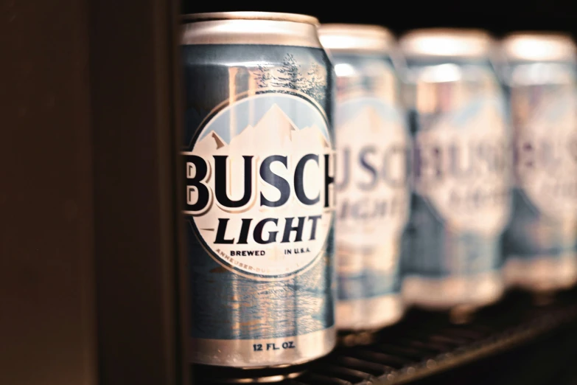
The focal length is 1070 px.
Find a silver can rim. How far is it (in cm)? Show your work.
Location: (250, 17)
Endpoints: (181, 17), (317, 18)
Apparent size = √((317 − 181)² + (18 − 17)²) = 136 px
Actual size ≈ 4.7 cm
Distance from the camera = focal length × actual size / apparent size = 1070 × 4.7 / 136 = 37.0 cm
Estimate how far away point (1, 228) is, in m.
0.29
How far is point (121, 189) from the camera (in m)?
0.31
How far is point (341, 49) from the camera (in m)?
0.43
